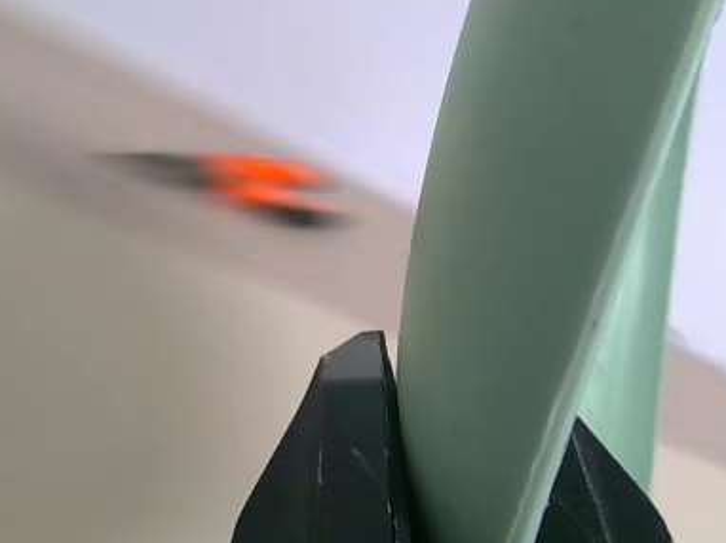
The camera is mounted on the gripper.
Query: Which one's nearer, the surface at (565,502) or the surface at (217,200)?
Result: surface at (565,502)
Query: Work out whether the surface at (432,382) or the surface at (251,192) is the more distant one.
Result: surface at (251,192)
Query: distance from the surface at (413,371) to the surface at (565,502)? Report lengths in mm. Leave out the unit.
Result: 17
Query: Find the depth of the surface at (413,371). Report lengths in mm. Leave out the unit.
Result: 70
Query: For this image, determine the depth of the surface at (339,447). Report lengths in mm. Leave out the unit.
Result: 67
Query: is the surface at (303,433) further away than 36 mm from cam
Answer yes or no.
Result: yes
